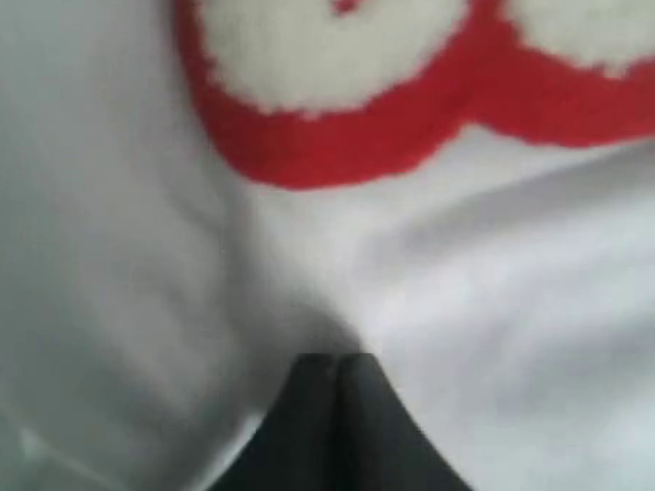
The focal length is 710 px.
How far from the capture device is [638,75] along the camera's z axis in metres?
0.096

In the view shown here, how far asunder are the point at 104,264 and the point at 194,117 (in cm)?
2.6

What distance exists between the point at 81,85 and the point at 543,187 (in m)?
0.070

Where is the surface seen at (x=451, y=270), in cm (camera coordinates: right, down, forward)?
(1.9, 0.4, 11.0)

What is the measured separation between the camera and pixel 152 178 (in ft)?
0.346

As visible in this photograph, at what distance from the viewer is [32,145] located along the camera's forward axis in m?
0.103

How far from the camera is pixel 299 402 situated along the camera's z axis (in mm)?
98

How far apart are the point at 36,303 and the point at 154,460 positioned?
1.24 inches

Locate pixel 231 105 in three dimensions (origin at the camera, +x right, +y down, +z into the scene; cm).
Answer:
(-1.3, -2.0, 9.9)

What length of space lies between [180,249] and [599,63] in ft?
0.216

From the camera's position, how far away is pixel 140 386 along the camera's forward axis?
0.113 metres

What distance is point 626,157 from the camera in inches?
4.19

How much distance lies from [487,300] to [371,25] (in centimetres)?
4.7

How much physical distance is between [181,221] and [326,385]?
33 millimetres

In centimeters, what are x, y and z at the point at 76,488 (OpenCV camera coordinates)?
(-4.2, 4.0, 12.1)

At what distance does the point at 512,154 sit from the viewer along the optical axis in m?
0.106

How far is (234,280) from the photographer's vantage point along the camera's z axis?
0.358 feet

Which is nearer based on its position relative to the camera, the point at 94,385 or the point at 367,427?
the point at 367,427

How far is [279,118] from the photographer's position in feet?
0.322
